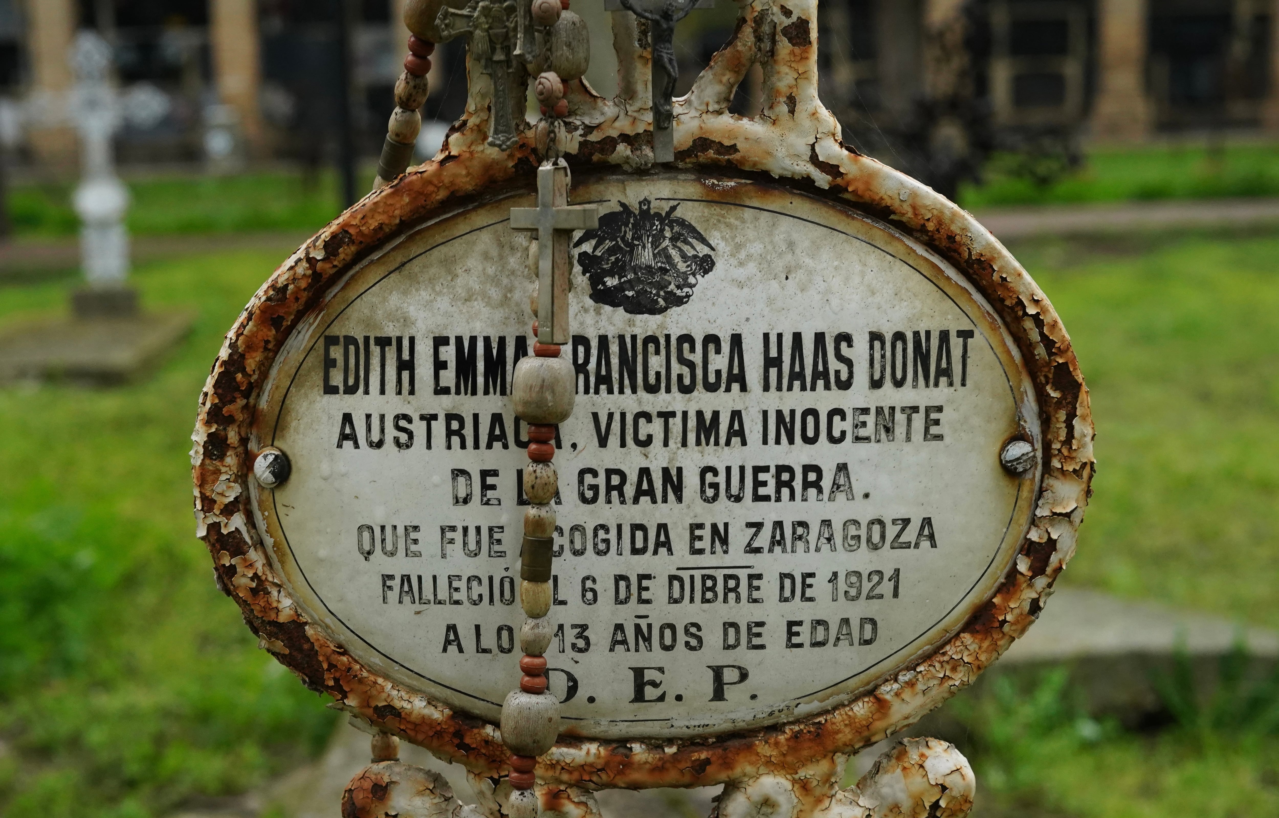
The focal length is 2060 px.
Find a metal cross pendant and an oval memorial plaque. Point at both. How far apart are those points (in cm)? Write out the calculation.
Metal cross pendant: at (554, 245), depth ≈ 70.9 cm
Oval memorial plaque: at (666, 462), depth ≈ 76.7 cm
Difference across the image ≈ 8.6 cm
Depth difference = 76.7 - 70.9 = 5.8 cm
Distance = √(difference across the image² + depth difference²) = √(8.6² + 5.8²) = 10.4 cm
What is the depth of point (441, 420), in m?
0.763
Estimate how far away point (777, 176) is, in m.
0.746
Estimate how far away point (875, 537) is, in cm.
77.3
